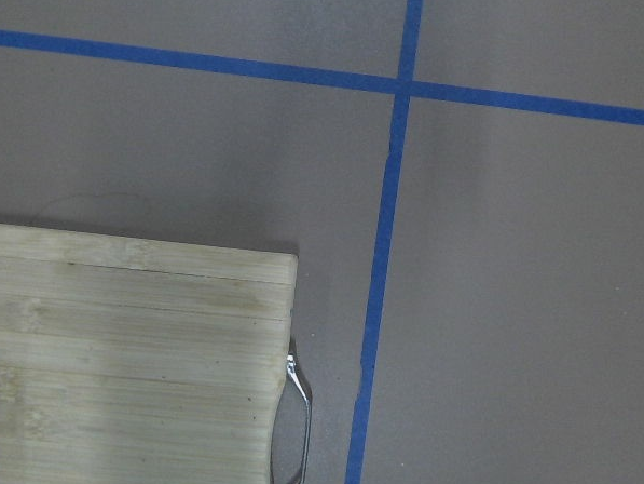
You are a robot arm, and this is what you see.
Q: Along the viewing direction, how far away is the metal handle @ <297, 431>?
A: ~33 cm
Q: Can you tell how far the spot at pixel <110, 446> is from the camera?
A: ~31 cm
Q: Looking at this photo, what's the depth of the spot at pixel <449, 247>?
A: ~33 cm
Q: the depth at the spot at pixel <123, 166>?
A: ~32 cm
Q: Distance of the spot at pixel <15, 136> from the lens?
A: ~32 cm
